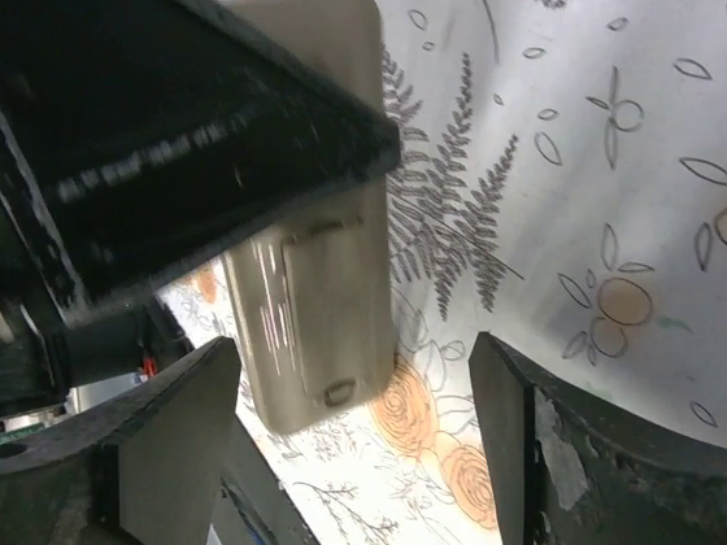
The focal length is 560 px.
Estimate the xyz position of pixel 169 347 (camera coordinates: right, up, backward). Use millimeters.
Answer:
(-136, -52, -390)

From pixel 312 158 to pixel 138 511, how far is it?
3.03 inches

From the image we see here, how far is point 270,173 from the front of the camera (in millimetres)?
120

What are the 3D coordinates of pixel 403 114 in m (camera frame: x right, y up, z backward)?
(0.012, 0.050, -0.178)

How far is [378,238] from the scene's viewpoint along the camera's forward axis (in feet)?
0.519

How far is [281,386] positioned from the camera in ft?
0.549

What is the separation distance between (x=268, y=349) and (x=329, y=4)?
3.58 inches

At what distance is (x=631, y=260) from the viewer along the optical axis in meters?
0.127

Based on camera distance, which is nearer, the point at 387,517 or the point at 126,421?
the point at 126,421

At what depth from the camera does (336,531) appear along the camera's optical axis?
0.849ft

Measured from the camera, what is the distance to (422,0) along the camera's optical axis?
0.537ft

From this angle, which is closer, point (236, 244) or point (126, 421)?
point (126, 421)

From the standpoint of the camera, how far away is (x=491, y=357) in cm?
12.9

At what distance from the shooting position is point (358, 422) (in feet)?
0.748

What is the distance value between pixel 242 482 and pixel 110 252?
277mm

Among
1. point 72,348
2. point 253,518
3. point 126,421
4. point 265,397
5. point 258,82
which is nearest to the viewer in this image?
point 126,421

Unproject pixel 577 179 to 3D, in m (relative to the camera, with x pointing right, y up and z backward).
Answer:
(0.051, 0.022, -0.134)

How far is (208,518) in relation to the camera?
0.389 ft

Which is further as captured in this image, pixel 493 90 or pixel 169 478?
pixel 493 90

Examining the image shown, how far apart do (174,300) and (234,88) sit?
30.9 centimetres

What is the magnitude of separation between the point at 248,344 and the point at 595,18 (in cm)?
11.9

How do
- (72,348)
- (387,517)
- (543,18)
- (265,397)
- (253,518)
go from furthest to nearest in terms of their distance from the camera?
(72,348)
(253,518)
(387,517)
(265,397)
(543,18)

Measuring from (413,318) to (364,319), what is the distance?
0.027 meters
